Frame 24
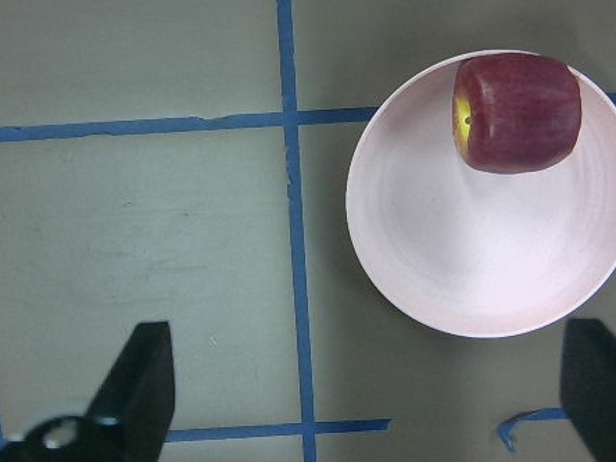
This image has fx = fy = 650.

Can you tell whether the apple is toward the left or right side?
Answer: right
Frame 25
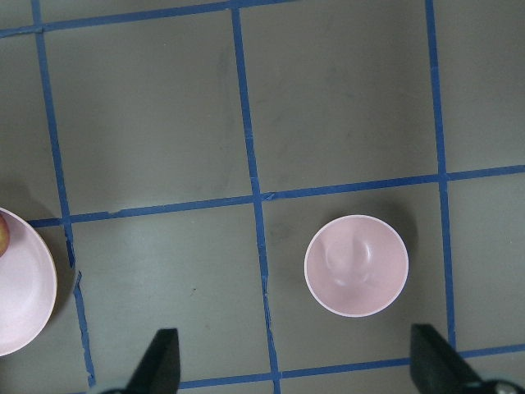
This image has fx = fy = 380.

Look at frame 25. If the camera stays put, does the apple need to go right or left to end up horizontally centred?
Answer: right
